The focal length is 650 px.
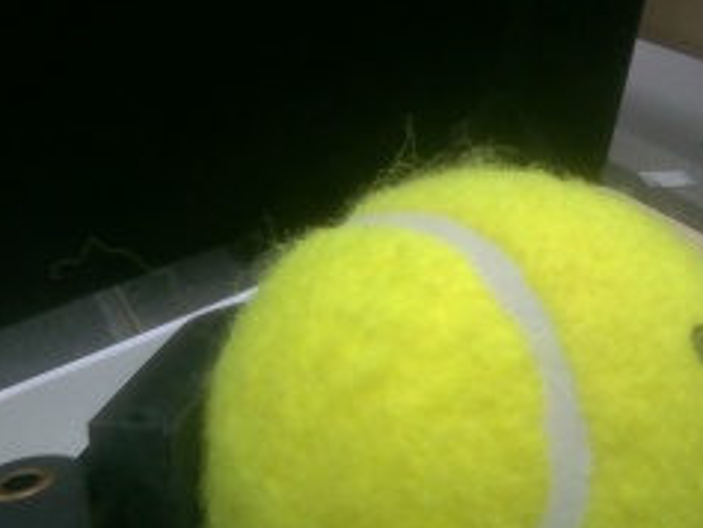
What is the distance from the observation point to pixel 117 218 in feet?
3.827

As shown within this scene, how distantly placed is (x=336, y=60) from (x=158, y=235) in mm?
456

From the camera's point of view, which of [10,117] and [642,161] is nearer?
[10,117]

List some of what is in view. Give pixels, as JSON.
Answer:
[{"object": "ball", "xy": [496, 416]}]

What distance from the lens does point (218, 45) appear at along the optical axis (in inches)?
42.30

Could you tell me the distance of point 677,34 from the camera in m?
1.622

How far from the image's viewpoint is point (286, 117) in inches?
47.72

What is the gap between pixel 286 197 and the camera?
1318mm

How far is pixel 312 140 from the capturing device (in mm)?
1272

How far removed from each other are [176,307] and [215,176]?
1.065ft

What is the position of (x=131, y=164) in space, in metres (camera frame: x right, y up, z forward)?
(-0.362, 0.164, 1.121)

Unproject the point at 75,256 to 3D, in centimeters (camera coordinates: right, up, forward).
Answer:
(-47.6, 1.1, 116.7)

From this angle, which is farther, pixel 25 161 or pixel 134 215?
pixel 134 215

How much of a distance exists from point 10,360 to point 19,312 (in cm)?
15.8

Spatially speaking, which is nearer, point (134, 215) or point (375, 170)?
point (134, 215)

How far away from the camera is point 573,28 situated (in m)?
1.211

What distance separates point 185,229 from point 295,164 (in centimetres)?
24.3

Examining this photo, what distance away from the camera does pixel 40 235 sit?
111.0 cm
